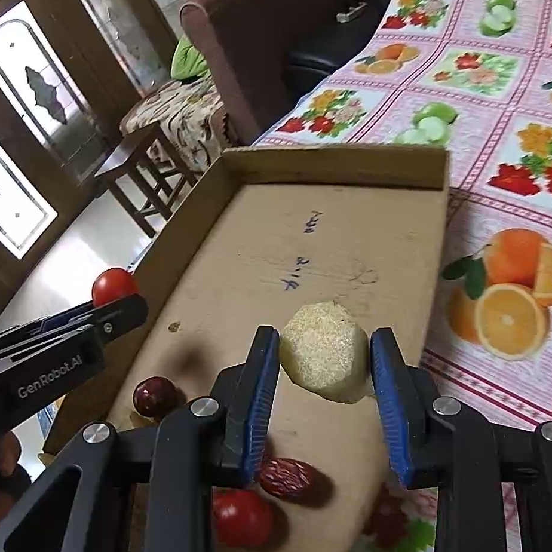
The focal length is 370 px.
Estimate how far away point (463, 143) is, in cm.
29.0
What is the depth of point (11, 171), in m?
2.052
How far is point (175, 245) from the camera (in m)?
0.288
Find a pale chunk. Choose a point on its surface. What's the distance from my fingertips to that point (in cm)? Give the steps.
Where the fingertips would meet: at (325, 344), depth ~ 12.9 cm
Pale chunk: at (323, 359), depth ~ 11.6 cm
Forward = object depth - fingertip depth = 11.6 - 12.9 = -1.3 cm
Right of the fingertips ~ -0.1 cm
Down from the fingertips ~ 0.1 cm
Total distance = sqrt(forward**2 + right**2 + down**2) = sqrt((-1.3)**2 + (-0.1)**2 + 0.1**2) = 1.3 cm
